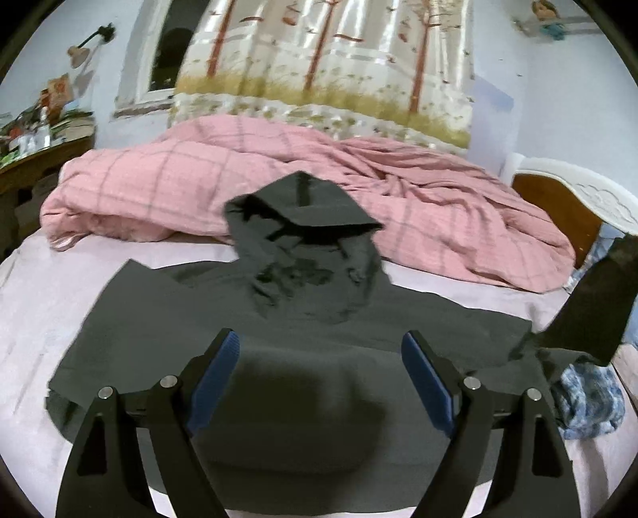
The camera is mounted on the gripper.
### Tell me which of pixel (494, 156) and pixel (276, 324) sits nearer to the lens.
pixel (276, 324)

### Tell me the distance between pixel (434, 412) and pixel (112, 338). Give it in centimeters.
31

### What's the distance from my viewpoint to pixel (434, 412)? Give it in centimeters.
7

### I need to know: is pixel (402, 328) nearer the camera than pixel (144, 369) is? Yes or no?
No.

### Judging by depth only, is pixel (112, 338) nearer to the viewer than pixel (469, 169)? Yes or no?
Yes.

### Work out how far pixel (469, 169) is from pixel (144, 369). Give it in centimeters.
91

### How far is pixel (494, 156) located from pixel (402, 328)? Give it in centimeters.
139

